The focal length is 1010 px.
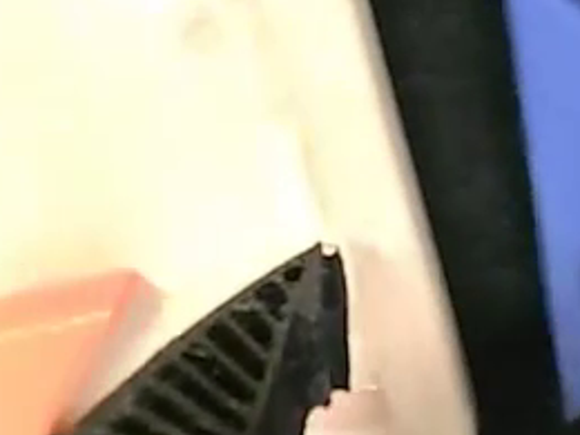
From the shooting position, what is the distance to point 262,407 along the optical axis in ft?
0.337

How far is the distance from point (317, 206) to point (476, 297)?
0.091 ft

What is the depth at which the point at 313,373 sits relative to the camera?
122 millimetres

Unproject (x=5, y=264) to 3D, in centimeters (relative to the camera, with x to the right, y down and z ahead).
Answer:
(-3.9, 0.6, 14.8)

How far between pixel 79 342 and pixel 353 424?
41 millimetres

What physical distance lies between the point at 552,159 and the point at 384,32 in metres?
0.027

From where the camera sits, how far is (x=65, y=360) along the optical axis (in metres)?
0.146

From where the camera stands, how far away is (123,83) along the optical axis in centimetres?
13.1

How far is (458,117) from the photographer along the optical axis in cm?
13.1

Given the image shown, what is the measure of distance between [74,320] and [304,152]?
1.52 inches

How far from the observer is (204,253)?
14.4cm

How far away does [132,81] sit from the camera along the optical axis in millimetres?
131

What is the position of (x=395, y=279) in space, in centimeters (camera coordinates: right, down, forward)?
(1.4, 0.9, 13.8)

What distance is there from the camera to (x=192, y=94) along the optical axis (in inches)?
5.17

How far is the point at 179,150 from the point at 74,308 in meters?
0.027

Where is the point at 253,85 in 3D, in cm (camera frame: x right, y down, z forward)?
(-0.5, -1.7, 13.0)

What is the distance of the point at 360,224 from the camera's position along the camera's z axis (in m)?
0.134
